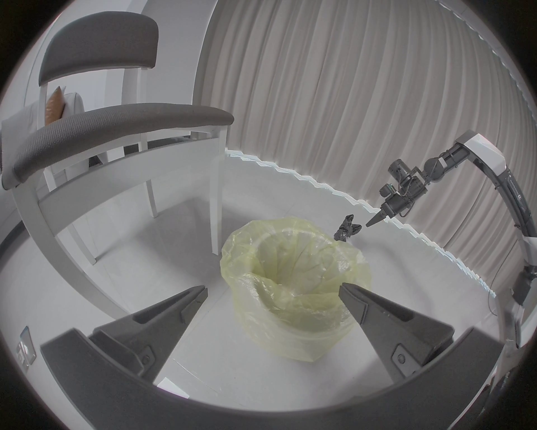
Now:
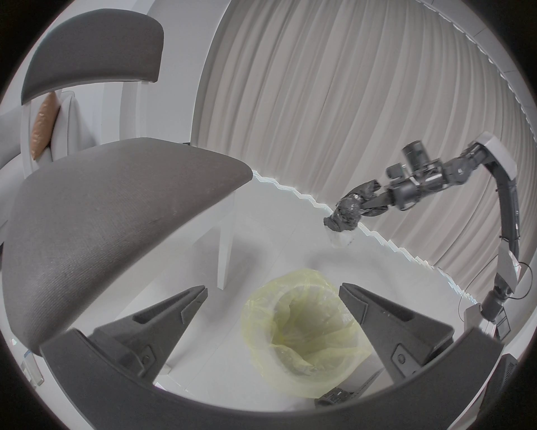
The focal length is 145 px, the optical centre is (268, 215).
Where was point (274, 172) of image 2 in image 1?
[273, 156]
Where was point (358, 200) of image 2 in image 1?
moved
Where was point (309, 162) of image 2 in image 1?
[307, 143]
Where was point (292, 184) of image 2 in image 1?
[292, 166]
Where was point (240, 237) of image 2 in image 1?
[238, 211]
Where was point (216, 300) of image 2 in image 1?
[211, 265]
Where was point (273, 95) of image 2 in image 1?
[267, 82]
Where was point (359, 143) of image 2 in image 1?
[355, 121]
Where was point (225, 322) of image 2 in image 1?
[218, 286]
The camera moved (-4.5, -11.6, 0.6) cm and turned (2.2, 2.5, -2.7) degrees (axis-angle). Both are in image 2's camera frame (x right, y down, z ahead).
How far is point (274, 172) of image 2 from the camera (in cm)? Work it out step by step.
Match in image 1: (273, 156)
Lens distortion: small
Without the rotation = (273, 156) rotated by (-2.2, -2.5, 2.7) degrees = (269, 163)
Parallax in y = 163 - 172 = -9 px, too small to triangulate
Depth by eye ~ 150.4 cm
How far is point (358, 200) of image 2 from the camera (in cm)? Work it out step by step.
Match in image 1: it moved, so can't triangulate
Depth by eye ~ 30.8 cm
